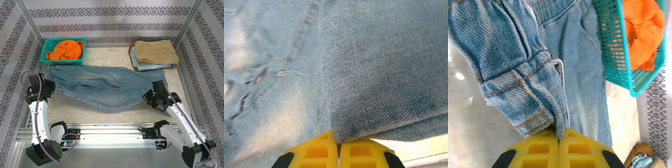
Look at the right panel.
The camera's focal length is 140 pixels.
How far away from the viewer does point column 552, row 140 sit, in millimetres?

73 mm.

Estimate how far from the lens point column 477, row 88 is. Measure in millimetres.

229 mm.

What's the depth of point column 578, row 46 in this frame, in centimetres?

32.2 cm.

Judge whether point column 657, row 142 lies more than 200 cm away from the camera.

No.

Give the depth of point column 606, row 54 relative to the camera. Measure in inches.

14.7 in.

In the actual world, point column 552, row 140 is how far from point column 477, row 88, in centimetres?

20.5 cm.

